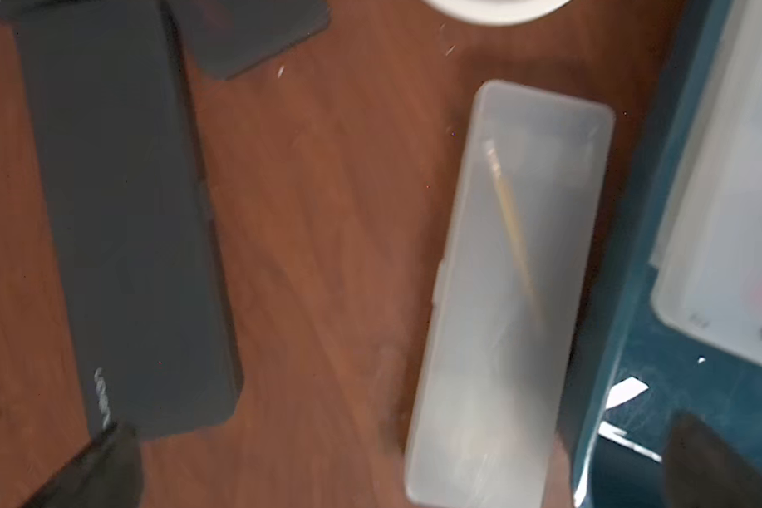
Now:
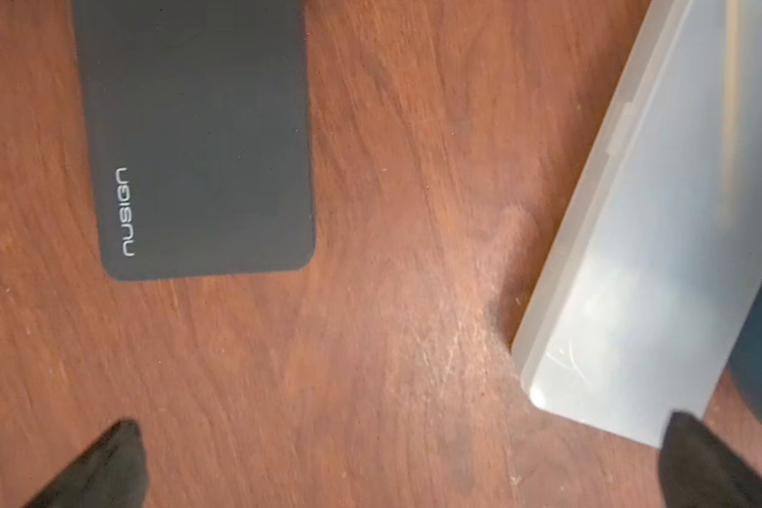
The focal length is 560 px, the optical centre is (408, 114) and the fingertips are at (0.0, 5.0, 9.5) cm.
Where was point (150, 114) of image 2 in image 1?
[114, 331]
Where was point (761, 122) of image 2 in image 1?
[541, 256]
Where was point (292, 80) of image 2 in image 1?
[208, 293]
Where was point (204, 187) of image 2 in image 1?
[154, 375]
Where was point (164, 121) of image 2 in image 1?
[123, 334]
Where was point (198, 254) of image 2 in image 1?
[156, 423]
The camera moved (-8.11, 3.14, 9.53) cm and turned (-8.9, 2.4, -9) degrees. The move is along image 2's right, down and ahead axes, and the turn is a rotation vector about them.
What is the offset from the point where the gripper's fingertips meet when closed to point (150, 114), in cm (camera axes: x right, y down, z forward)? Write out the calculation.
Match in image 1: (114, 331)
Lens distortion: small
Corrected for the turn = (114, 331) rotated by (8.9, -2.4, 9) degrees = (73, 191)
Shift in x = 73 - 150 = -77 px
Pixels from centre = 73 - 408 = -335 px
Depth = (focal length · move right - pixels from centre · move ahead) / shift = (560 · (-8.11) - (-335) · 9.53) / (-77) = (-4541.6 - (-3192.55)) / (-77) = -1349.05 / (-77) = 17.5 cm
Right of the camera = (x - centre x) · depth / focal length = (150 - 408) · 17.5 / 560 = -8.1 cm
Down from the camera = (y - centre y) · depth / focal length = (114 - 114) · 17.5 / 560 = 0.0 cm
Offset = (right, down, depth) - fingertips = (-8.1, 0.0, 17.5) - (0.0, 5.0, 9.5) = (-8.1, -5.0, 8.0) cm
Between the fingers? no
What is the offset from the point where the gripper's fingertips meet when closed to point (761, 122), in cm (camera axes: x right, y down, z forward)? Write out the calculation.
Match in image 1: (541, 256)
Lens distortion: small
Corrected for the turn = (541, 256) rotated by (8.9, -2.4, 9) degrees = (497, 182)
Shift in x = 497 - 761 = -264 px
Pixels from centre = 497 - 408 = 89 px
Depth = (focal length · move right - pixels from centre · move ahead) / shift = (560 · (-8.11) - 89 · 9.53) / (-264) = (-4541.6 - 848.17) / (-264) = -5389.77 / (-264) = 20.4 cm
Right of the camera = (x - centre x) · depth / focal length = (761 - 408) · 20.4 / 560 = 12.9 cm
Down from the camera = (y - centre y) · depth / focal length = (122 - 114) · 20.4 / 560 = 0.3 cm
Offset = (right, down, depth) - fingertips = (12.9, 0.3, 20.4) - (0.0, 5.0, 9.5) = (12.9, -4.7, 10.9) cm
Between the fingers? no
